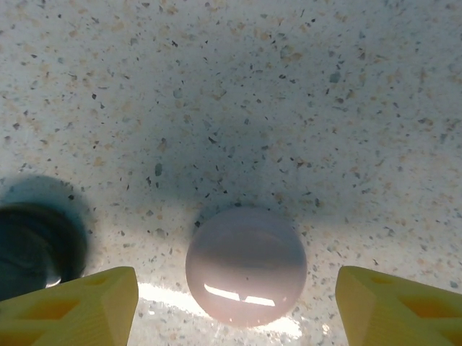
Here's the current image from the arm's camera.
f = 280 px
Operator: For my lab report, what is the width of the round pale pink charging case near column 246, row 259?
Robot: 4.7 centimetres
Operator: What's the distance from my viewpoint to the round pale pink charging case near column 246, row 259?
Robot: 10.7 centimetres
